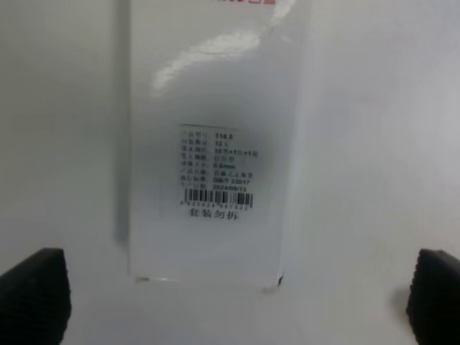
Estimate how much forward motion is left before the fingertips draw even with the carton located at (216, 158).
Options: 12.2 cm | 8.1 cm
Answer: 8.1 cm
